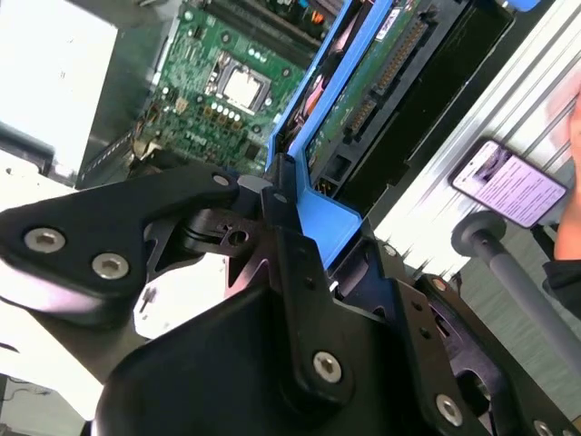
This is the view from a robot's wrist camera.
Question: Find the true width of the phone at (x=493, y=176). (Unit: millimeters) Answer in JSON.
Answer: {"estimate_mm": 77}

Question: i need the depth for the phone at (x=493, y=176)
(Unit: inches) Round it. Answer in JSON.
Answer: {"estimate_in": 19}

